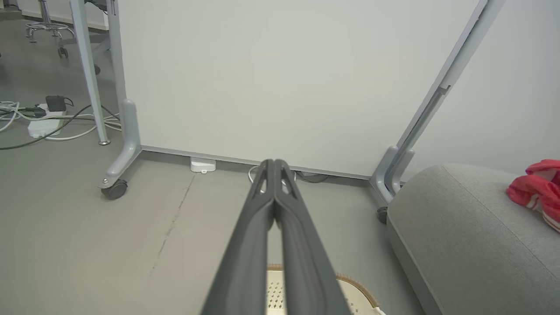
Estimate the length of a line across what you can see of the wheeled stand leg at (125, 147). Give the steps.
Actual span ≈ 27.7 cm
Edge pixels: (110, 198), (136, 112)
Span in pixels = √((136 - 110)² + (198 - 112)²) = 90 px
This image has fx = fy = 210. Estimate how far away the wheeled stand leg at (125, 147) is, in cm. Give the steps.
Distance = focal length · actual span / span in pixels = 210 · 27.7 / 90 = 64.6 cm
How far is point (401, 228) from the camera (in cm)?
60.0
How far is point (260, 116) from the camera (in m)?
0.72
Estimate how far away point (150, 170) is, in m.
0.76
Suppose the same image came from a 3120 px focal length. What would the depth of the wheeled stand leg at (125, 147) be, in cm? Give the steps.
Distance = focal length · actual span / span in pixels = 3120 · 27.7 / 90 = 960.3 cm
